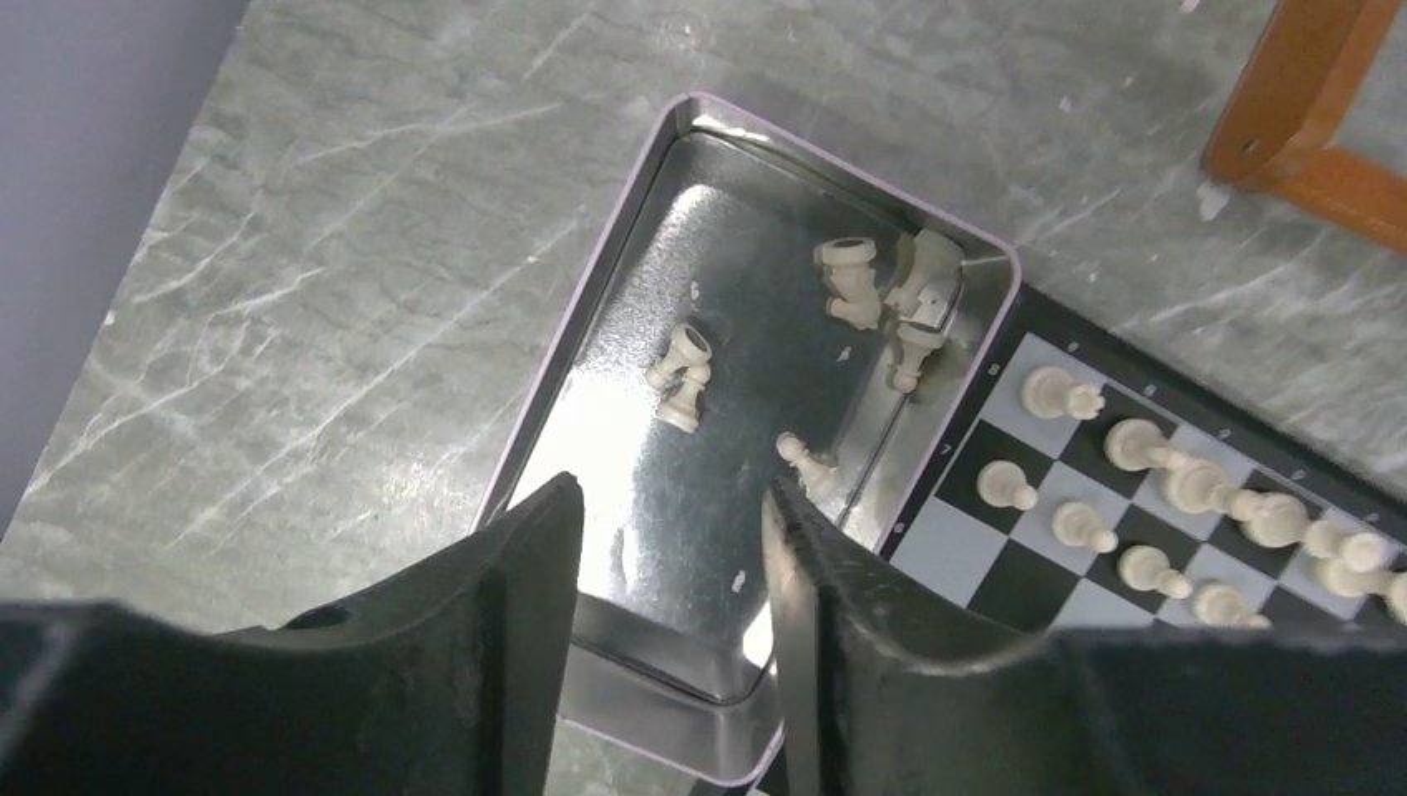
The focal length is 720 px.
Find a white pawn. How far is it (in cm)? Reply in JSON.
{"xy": [1004, 490], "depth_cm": 24.5}
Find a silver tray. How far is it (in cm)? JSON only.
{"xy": [740, 198], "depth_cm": 24.8}
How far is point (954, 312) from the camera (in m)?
0.249
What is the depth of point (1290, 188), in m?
0.227
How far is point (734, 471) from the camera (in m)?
0.262
